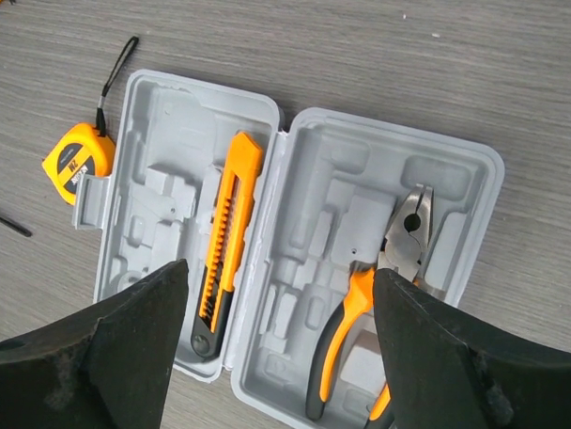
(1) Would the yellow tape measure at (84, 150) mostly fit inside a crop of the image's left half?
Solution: yes
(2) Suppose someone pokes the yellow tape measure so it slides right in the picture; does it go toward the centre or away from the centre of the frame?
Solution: toward the centre
